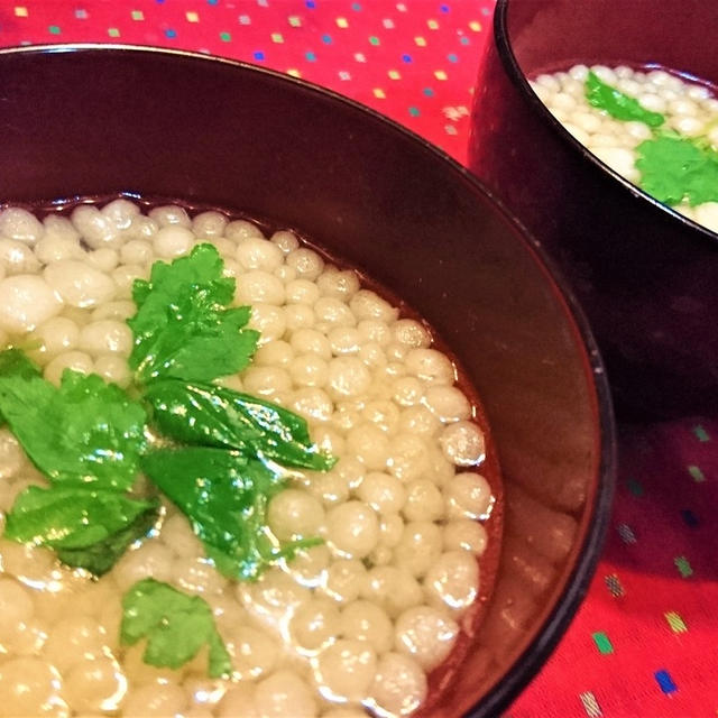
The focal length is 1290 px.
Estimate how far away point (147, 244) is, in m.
0.187
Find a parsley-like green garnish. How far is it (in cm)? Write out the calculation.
Position in the image: (235, 424)
Opposite edges: (145, 395), (333, 460)
Apparent span = √((333 − 145)² + (460 − 395)²) = 199 px
Real span ≈ 2.5 cm
Distance from the camera = focal length × real span ÷ apparent span = 1290 × 2.5 ÷ 199 = 16.2 cm
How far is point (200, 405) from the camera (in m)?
0.162
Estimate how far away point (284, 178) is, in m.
0.187
